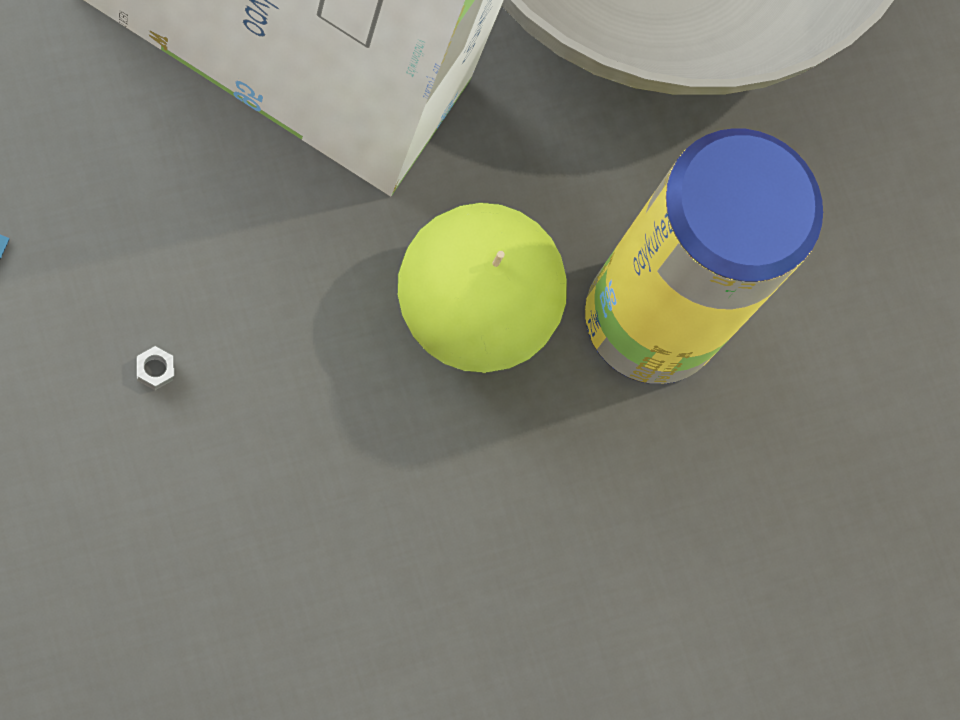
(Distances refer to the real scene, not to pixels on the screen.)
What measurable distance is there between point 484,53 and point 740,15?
10.4 cm

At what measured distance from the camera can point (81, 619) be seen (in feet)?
2.623

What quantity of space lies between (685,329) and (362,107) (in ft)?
0.455

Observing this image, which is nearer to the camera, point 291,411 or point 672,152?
point 291,411

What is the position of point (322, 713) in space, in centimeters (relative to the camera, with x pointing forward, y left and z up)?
(80.4, 5.6, -12.5)

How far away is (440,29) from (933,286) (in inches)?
10.44

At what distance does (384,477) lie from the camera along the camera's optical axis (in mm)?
832

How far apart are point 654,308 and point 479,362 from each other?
0.069 m

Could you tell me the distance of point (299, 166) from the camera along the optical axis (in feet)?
2.821

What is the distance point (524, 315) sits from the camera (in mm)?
804

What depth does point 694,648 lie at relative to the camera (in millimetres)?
834

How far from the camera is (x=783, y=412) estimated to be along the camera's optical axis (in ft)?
2.838

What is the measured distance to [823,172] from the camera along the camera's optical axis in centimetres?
89.6

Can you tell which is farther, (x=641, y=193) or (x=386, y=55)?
(x=641, y=193)

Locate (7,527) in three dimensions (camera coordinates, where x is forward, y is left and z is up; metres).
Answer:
(0.804, 0.167, -0.059)

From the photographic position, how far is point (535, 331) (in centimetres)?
81.1

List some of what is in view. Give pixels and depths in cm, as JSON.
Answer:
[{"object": "nut", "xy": [161, 357], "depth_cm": 82.5}]

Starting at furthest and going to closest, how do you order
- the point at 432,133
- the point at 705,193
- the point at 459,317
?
the point at 432,133 > the point at 459,317 > the point at 705,193
